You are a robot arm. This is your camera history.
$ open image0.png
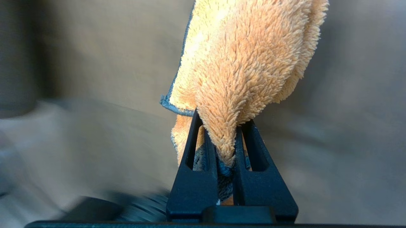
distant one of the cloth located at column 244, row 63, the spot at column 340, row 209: The spot at column 340, row 209
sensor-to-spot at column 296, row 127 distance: 19 centimetres
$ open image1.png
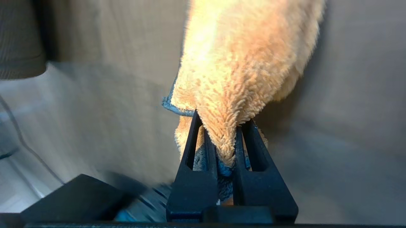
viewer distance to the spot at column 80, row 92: 33 centimetres
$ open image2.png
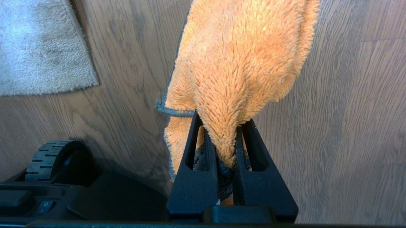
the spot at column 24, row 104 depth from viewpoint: 47 centimetres
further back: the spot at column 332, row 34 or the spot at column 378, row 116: The spot at column 378, row 116
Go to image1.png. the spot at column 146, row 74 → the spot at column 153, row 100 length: 3 centimetres
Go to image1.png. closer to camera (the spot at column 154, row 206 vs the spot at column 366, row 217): The spot at column 366, row 217
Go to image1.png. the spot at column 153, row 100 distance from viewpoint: 24 centimetres
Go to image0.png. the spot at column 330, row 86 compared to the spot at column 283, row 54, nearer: The spot at column 283, row 54
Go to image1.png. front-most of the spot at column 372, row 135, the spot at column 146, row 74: The spot at column 372, row 135
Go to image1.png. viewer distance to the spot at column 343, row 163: 15 centimetres
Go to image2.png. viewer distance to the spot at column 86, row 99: 46 centimetres
